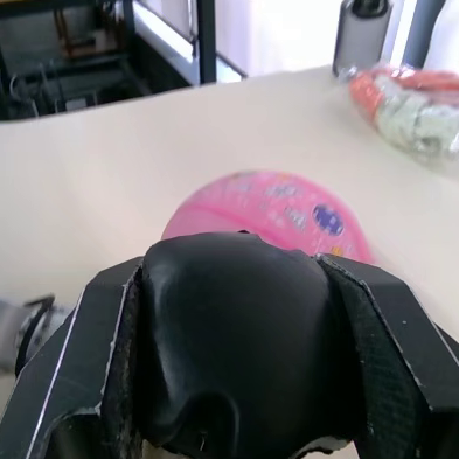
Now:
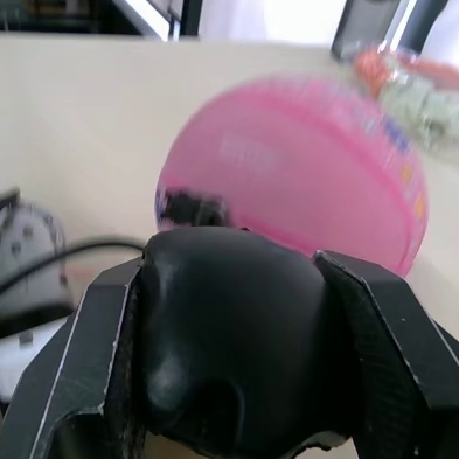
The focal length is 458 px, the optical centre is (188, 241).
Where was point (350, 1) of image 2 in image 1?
[342, 25]
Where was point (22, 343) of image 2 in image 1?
hidden
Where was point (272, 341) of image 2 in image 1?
on the gripper
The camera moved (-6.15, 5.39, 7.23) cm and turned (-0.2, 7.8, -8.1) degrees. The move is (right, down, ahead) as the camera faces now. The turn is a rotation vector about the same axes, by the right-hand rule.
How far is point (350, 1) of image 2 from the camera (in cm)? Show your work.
In image 1: (342, 25)
Lens distortion: small
Corrected for the turn = (342, 25) rotated by (0.2, -7.8, 8.1) degrees = (303, 50)
Shift in y = 50 - 1 = 49 px
Pixels from centre = 50 - 241 = -191 px
Depth = (focal length * move down - pixels from centre * move ahead) / shift = (458 * 5.39 - (-191) * 7.23) / 49 = (2468.62 - (-1380.93)) / 49 = 3849.55 / 49 = 78.6 cm
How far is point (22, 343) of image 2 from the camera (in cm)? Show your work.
In image 1: hidden, so can't triangulate
Depth ≈ 20.9 cm
